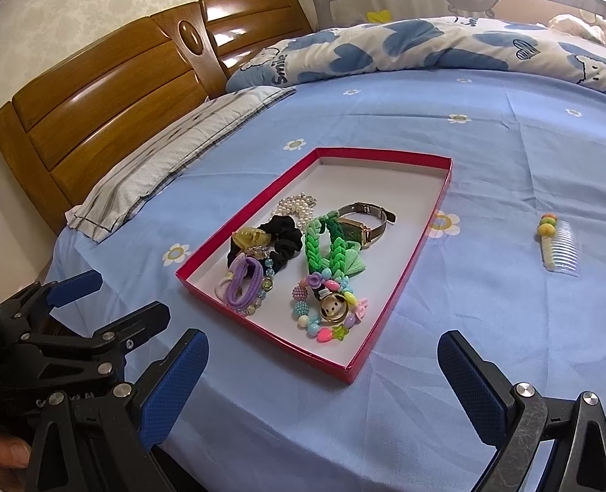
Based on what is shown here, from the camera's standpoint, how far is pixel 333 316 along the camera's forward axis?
21.4cm

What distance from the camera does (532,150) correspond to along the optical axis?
295 millimetres

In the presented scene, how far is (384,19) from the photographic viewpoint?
118.9 cm

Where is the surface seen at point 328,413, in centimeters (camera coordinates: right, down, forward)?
(1.5, 11.2, 16.0)

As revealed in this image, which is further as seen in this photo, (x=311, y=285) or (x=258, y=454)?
(x=311, y=285)

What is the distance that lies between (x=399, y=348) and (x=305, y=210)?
19.6cm

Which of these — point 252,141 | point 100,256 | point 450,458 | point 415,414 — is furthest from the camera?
point 252,141

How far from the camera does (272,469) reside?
0.140 metres

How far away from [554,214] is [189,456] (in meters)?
0.430

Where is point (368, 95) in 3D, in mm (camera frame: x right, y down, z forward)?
(161, -387, 620)

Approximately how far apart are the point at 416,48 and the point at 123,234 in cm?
96.2

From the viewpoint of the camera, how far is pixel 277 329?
8.86 inches

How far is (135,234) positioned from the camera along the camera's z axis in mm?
448

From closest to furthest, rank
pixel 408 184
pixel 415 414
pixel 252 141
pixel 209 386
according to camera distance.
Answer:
pixel 415 414 < pixel 209 386 < pixel 408 184 < pixel 252 141

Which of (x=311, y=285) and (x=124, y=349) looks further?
(x=311, y=285)

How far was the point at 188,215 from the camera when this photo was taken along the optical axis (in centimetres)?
43.3

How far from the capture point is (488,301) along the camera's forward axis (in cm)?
18.3

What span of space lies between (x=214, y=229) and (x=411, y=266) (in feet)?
0.878

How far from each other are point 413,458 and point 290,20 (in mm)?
1890

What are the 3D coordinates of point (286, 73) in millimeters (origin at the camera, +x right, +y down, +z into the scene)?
(-69, -633, 872)

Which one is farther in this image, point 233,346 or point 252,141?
point 252,141

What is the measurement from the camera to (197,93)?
0.981m

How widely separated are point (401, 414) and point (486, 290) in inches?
4.84
